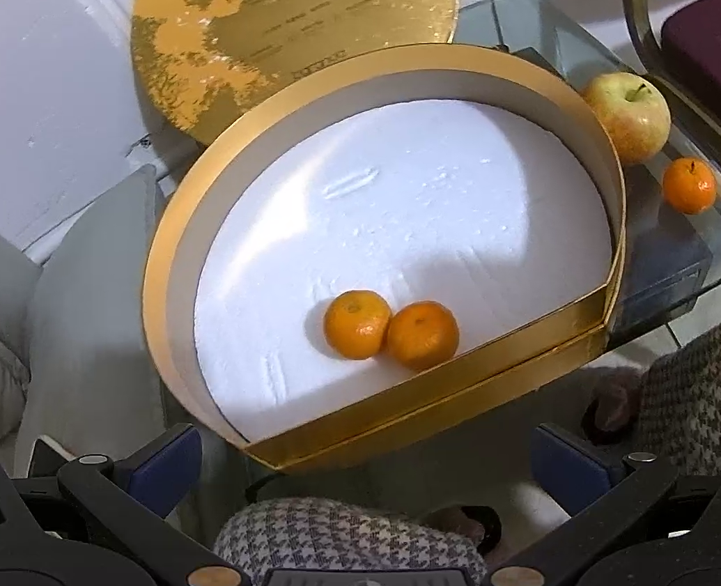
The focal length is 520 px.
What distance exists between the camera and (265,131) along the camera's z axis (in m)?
0.486

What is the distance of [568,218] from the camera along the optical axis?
36.3 centimetres

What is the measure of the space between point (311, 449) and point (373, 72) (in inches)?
13.58

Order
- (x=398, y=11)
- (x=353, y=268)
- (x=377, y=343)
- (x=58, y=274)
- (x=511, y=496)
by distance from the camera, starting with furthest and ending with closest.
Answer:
(x=511, y=496) > (x=58, y=274) > (x=398, y=11) > (x=353, y=268) > (x=377, y=343)

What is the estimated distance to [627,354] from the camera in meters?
0.693

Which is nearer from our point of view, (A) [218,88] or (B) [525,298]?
(B) [525,298]

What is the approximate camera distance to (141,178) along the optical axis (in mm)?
590

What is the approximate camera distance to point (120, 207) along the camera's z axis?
0.574m

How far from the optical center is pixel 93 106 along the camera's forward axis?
563 mm

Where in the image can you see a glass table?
(545, 24)

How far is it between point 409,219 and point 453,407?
171mm

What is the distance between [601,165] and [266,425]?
310 mm

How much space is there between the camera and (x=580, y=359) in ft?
1.029

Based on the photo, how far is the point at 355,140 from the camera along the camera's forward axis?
0.487 metres

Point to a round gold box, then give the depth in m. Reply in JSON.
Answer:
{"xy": [168, 261], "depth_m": 0.434}

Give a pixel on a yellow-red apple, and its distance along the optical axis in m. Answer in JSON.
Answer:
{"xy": [628, 116], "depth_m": 0.341}

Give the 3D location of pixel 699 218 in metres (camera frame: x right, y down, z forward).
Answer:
(0.281, -0.063, 0.364)

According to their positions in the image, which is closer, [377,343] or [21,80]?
[377,343]

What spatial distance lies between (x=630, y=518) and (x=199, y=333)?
1.359 feet

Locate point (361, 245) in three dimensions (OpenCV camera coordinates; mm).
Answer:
(1, -38, 423)
